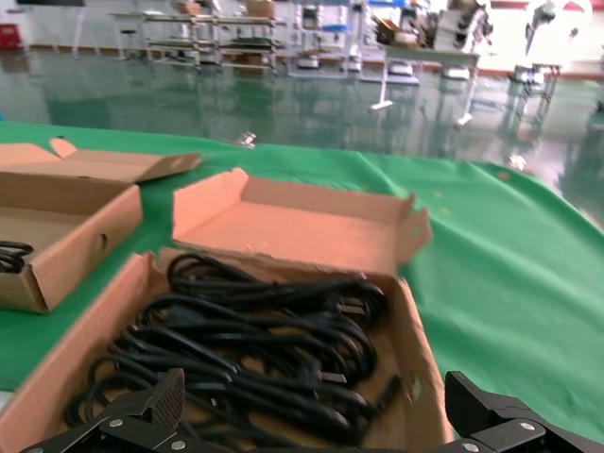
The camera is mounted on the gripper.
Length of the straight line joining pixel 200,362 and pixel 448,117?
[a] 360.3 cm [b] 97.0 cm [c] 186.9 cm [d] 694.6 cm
a

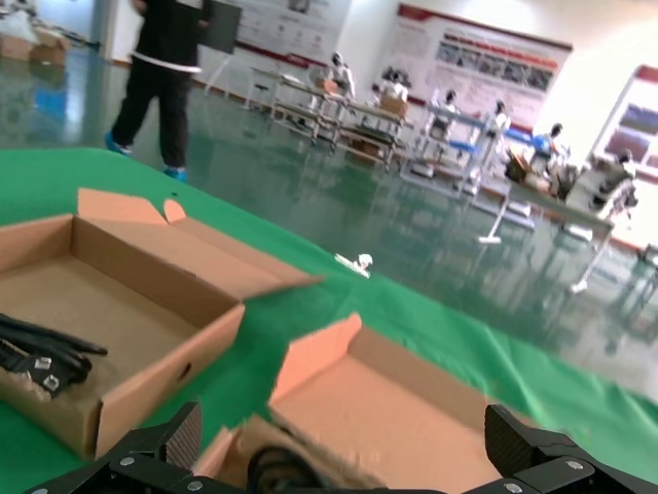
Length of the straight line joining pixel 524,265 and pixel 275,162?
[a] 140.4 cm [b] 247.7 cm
b

